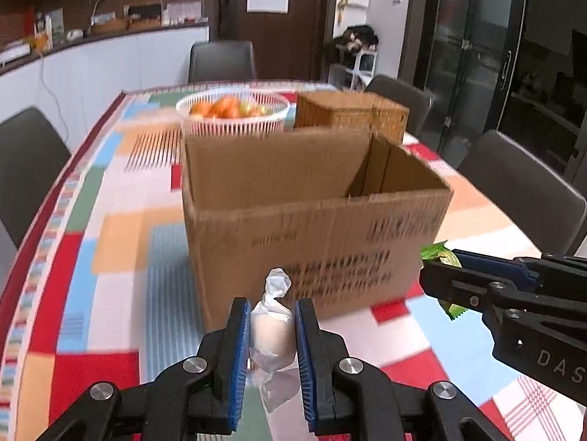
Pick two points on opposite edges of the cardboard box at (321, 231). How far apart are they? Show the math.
Actual size ≈ 20.3 cm
Opposite edges: (309, 128), (331, 315)
Size in the image = √((331 - 309)² + (315 - 128)²) = 188 px
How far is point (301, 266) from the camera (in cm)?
24.4
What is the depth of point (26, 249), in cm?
35.9
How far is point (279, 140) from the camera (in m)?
0.327
